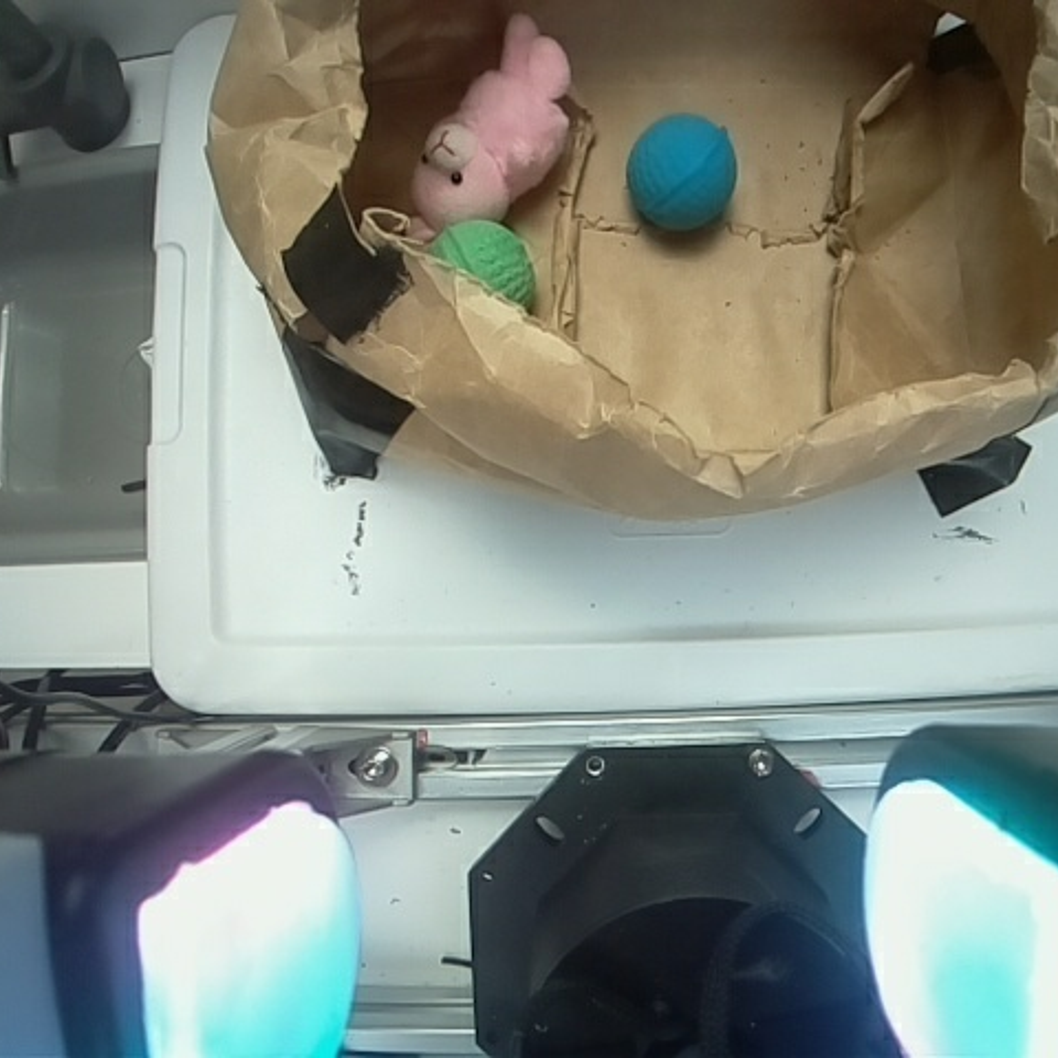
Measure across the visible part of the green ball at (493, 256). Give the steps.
True size ≈ 3.5 cm
Edge pixels: (449, 229), (535, 282)
Size in pixels = √((535 − 449)² + (282 − 229)²) = 101 px
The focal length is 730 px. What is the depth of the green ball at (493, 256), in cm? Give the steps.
Distance from the camera = focal length × true size / size in pixels = 730 × 3.5 / 101 = 25.3 cm
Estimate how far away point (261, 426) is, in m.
0.29
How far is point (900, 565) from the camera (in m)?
0.28
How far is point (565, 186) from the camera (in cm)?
28.2
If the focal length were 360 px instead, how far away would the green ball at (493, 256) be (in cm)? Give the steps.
Distance from the camera = focal length × true size / size in pixels = 360 × 3.5 / 101 = 12.5 cm
